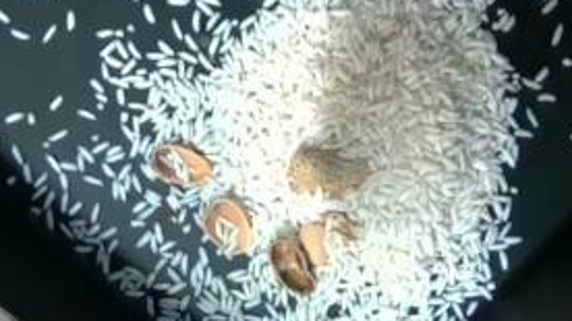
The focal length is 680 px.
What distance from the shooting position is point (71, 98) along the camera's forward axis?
0.217 metres

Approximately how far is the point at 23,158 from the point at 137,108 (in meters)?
0.042

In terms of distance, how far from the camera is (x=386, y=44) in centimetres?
20.3

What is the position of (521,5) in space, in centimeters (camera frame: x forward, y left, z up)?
(20.9, -7.2, 4.8)

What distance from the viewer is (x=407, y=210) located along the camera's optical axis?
208 mm

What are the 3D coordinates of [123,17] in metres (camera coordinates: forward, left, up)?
(0.214, 0.052, 0.045)

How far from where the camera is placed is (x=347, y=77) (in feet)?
0.668

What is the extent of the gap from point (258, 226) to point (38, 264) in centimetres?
7.0

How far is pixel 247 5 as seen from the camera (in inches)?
8.33

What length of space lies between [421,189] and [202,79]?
0.077 m

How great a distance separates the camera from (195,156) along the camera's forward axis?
0.214m

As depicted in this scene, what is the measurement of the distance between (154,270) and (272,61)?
7.8cm

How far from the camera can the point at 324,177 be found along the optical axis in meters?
0.209

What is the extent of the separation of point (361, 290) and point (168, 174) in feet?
0.238

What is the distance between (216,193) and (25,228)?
0.064 meters

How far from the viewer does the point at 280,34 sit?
21.0 cm

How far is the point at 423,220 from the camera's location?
0.210 m

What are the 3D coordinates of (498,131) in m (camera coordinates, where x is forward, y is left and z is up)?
(0.211, -0.066, 0.009)
